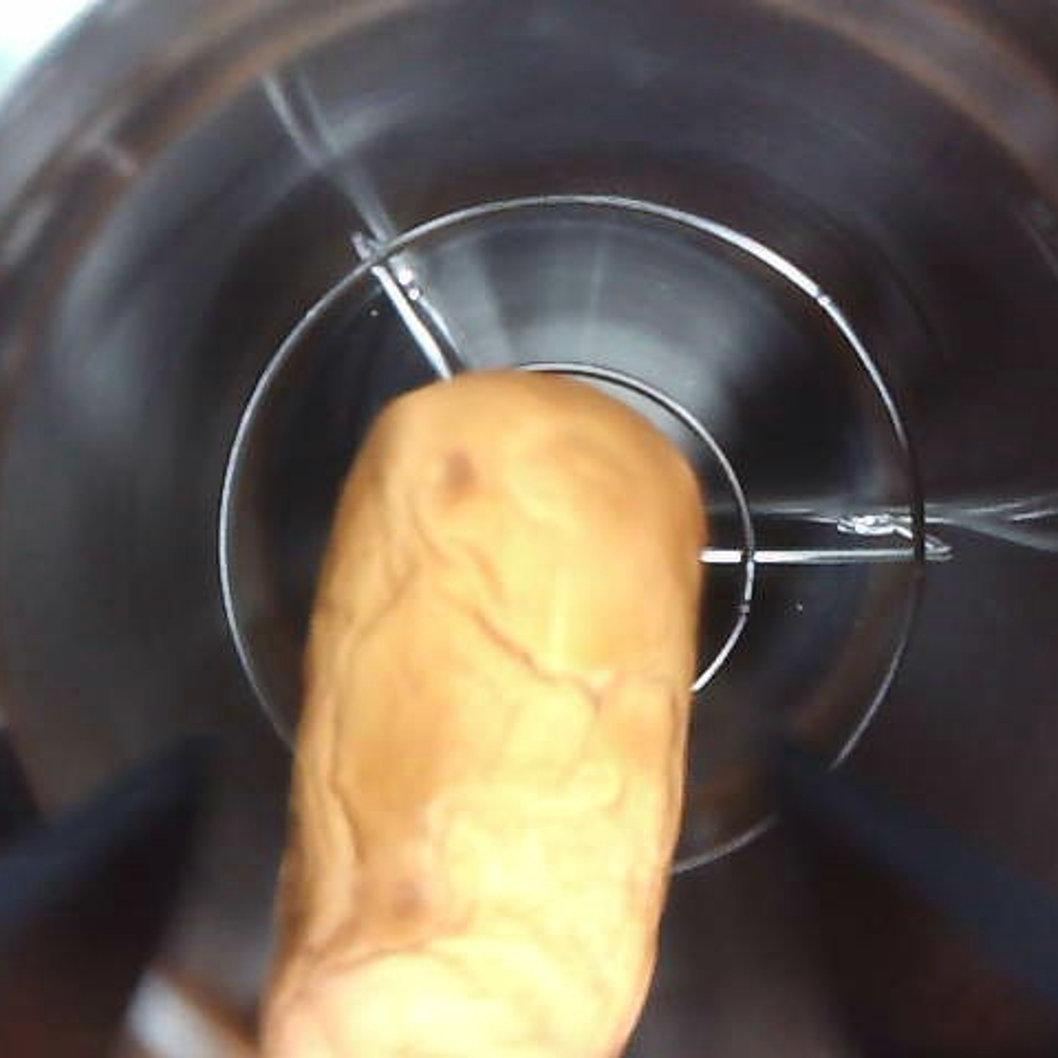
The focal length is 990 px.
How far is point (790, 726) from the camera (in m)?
0.151
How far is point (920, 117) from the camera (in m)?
0.098
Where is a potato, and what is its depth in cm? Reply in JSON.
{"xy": [501, 730], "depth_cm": 10.7}
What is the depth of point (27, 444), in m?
0.111
